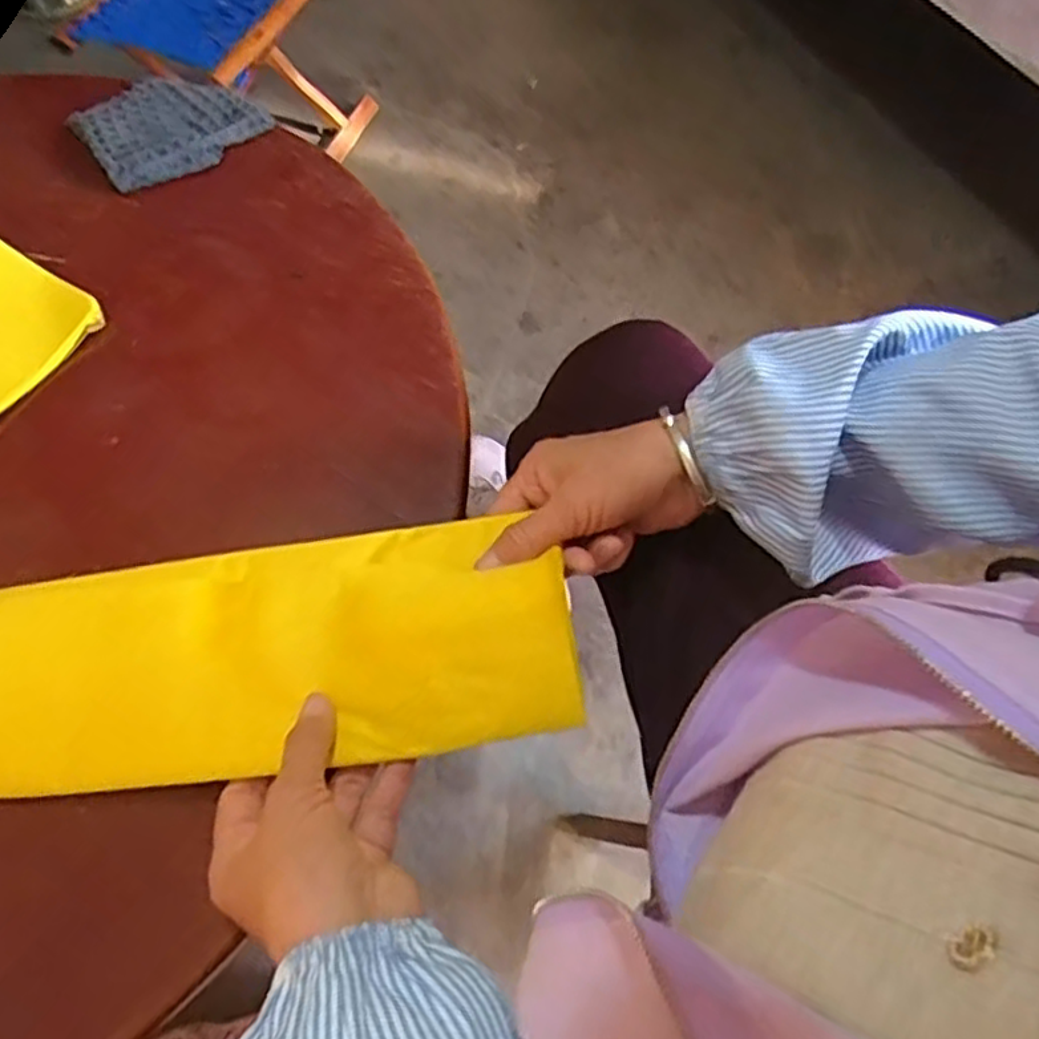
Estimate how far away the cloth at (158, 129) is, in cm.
65.0
